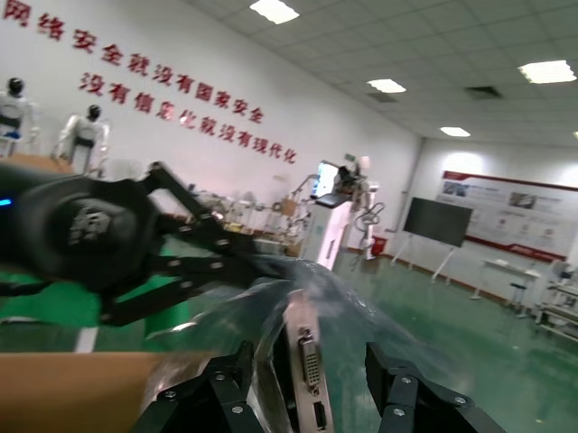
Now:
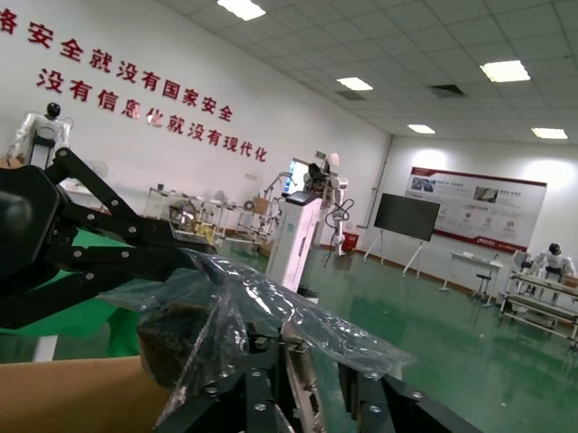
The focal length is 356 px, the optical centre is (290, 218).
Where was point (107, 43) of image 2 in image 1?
[145, 48]
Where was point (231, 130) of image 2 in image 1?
[261, 131]
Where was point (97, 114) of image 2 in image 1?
[134, 115]
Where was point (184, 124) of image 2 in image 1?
[216, 126]
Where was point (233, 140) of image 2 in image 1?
[263, 141]
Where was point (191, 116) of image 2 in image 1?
[223, 118]
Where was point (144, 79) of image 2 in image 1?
[178, 82]
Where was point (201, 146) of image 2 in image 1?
[232, 147]
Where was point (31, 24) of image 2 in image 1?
[76, 31]
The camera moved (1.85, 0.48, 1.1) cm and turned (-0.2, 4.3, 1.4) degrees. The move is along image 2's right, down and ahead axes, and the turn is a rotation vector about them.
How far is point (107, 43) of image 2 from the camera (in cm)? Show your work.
Same point in image 1: (145, 48)
Lens distortion: small
Corrected for the turn = (145, 48) rotated by (0.2, -4.3, -1.4) degrees = (108, 45)
Shift in y = 45 - 43 = 2 px, too small to triangulate
Depth ≈ 502.4 cm
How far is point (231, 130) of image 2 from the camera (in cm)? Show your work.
Same point in image 1: (261, 131)
Lens distortion: small
Corrected for the turn = (261, 131) rotated by (0.2, -4.3, -1.4) degrees = (232, 130)
Shift in x = 232 - 231 = 1 px, too small to triangulate
Depth ≈ 632.6 cm
